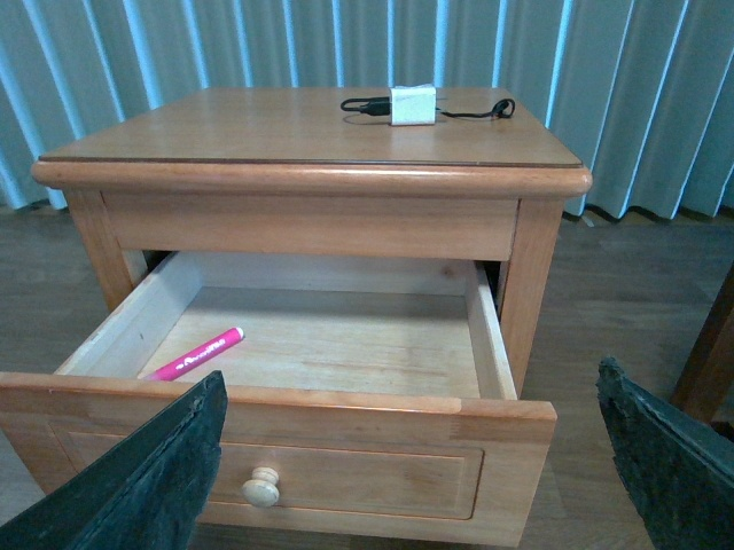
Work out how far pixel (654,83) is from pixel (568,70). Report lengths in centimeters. Approximately 24.5 centimeters
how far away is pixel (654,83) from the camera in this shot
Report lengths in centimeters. Approximately 132.7 centimeters
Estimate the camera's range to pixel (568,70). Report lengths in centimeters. Approximately 137.3 centimeters
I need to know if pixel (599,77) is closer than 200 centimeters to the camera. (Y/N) Y
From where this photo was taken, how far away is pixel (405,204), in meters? Approximately 0.395 meters
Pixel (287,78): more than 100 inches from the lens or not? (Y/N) N
